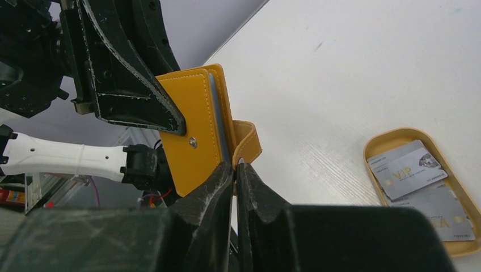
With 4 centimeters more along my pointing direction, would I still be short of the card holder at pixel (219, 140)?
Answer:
no
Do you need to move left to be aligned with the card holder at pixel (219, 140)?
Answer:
yes
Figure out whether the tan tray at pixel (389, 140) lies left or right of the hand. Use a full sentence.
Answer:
In this image, the tan tray at pixel (389, 140) sits on the gripper's right.
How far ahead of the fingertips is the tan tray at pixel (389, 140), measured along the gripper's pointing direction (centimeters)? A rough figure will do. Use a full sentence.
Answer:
Only counting the approach direction, the tan tray at pixel (389, 140) is forward of the fingertip plane by 18 centimeters.
